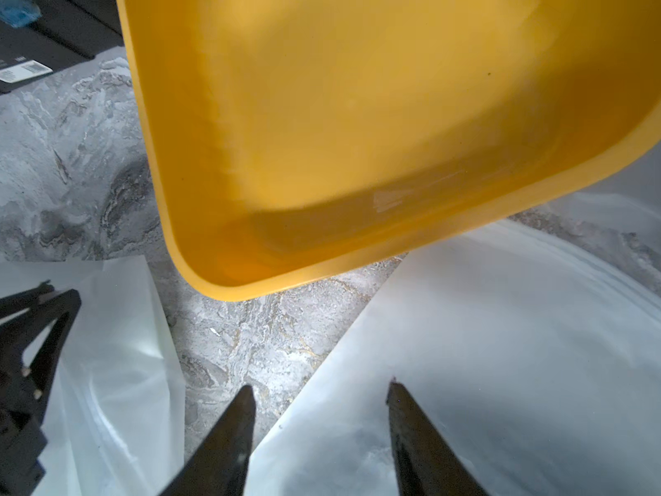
**Which lies at a shorter distance from the camera: the spot at pixel (92,258) or the spot at pixel (546,294)? Use a full sentence.**
Of the two, the spot at pixel (92,258) and the spot at pixel (546,294), the one nearest the camera is the spot at pixel (546,294).

**Give me the range from the camera to the spot at pixel (352,459). Use a full sentence.**
The scene depth at the spot at pixel (352,459) is 19.8 cm.

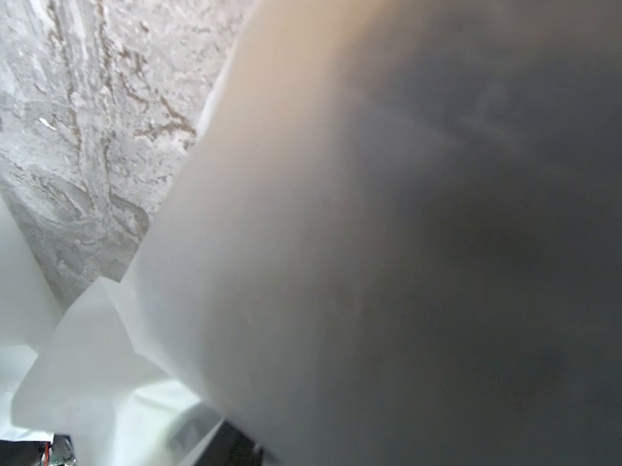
**Which lies at a shorter distance from the camera: the spot at pixel (92,113) or the spot at pixel (80,188)? Use a full sentence.**
Of the two, the spot at pixel (92,113) and the spot at pixel (80,188), the one nearest the camera is the spot at pixel (92,113).

**Give me the range from the camera to the spot at pixel (27,52). Use a full sentence.**
The scene depth at the spot at pixel (27,52) is 13.1 cm.

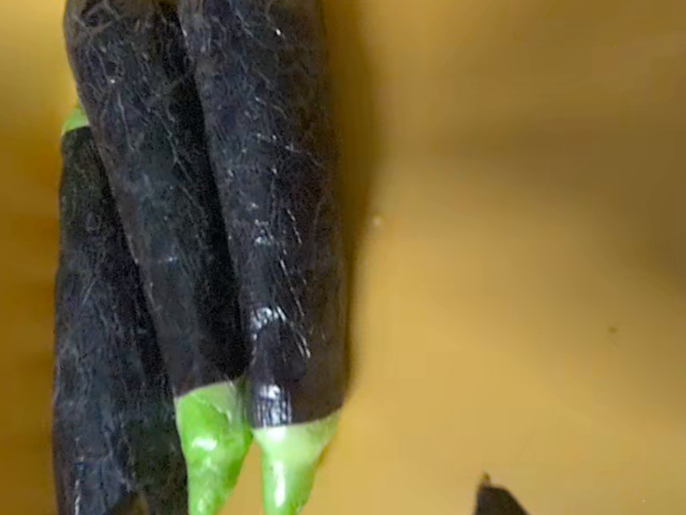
**Which lies at a shorter distance from the camera: the spot at pixel (0,219) or the spot at pixel (597,47)? Use a full sentence.**
Of the two, the spot at pixel (0,219) and the spot at pixel (597,47), the one nearest the camera is the spot at pixel (597,47).

**Give me the range from the camera to the spot at pixel (358,72). Use a full sentence.**
The scene depth at the spot at pixel (358,72) is 16.4 cm.

